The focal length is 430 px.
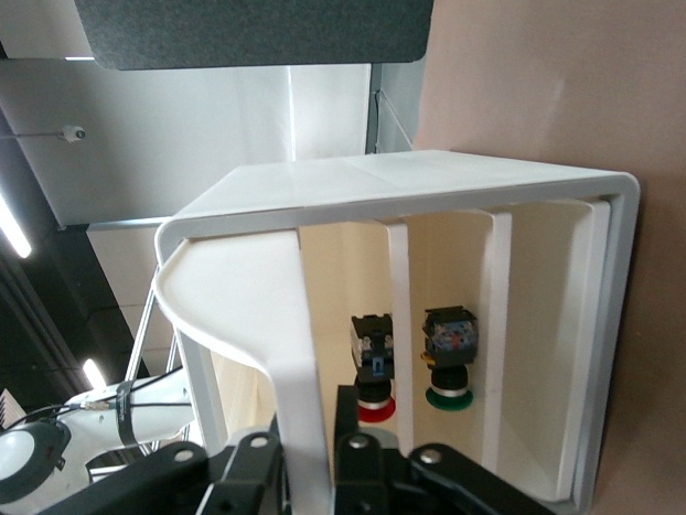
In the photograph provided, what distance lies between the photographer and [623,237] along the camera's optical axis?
0.270 metres

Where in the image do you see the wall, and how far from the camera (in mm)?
(289, 360), 114 mm

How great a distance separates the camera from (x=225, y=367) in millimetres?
289

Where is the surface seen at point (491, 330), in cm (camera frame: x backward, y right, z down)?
(-29.2, 10.2, 5.0)

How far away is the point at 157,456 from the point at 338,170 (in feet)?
1.015

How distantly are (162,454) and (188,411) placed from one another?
0.524 m

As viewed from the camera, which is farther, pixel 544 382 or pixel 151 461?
pixel 544 382

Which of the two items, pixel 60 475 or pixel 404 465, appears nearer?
pixel 404 465

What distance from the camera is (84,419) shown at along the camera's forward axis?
0.555m

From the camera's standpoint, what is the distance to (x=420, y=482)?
0.349 ft

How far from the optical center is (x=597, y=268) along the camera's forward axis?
281 mm

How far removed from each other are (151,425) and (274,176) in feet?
1.325

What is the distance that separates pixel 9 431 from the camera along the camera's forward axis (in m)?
0.542

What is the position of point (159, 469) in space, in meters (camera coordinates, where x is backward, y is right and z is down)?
(-0.103, -0.045, 0.052)

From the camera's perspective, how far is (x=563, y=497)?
1.123 feet

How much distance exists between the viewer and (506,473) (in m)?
0.370

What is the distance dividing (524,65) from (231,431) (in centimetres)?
39.7

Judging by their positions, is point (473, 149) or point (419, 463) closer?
point (419, 463)
